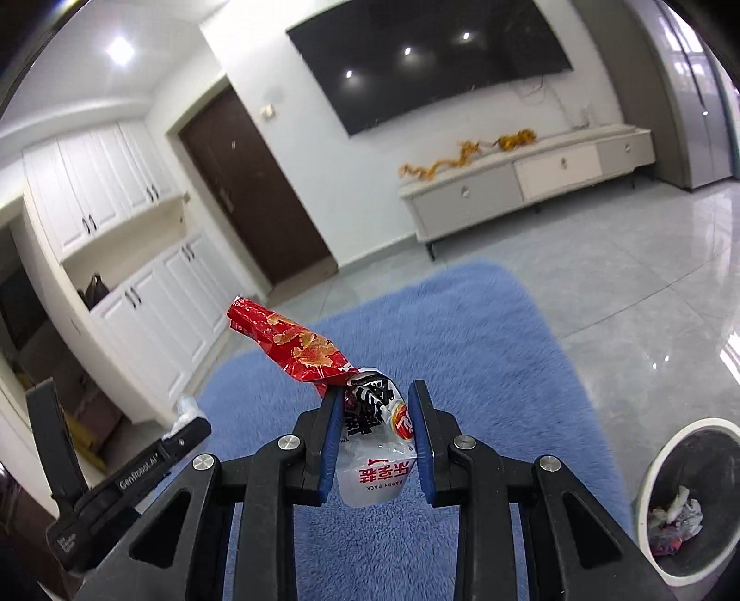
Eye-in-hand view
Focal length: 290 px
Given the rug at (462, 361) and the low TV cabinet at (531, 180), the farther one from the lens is the low TV cabinet.
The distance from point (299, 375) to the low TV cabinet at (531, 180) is 160.1 centimetres.
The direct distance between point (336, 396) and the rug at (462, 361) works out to 19.2 centimetres.
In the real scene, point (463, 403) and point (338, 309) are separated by 143.7 centimetres, point to point.
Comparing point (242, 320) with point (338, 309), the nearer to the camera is point (242, 320).
